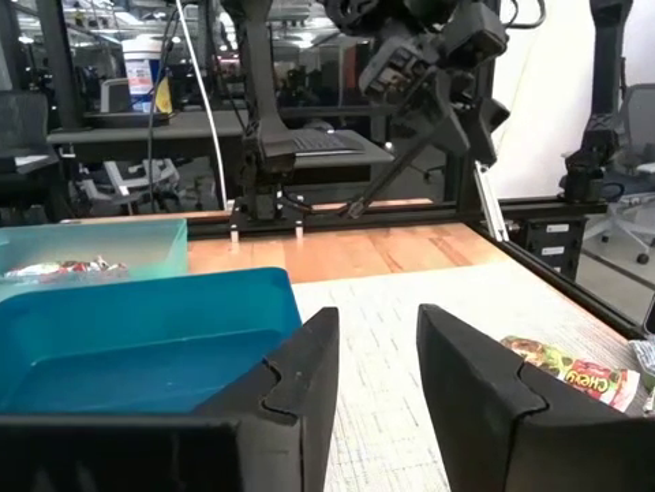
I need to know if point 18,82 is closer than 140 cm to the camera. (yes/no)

no

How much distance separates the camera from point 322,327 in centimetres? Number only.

8.9

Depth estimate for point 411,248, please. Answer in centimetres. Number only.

73.9

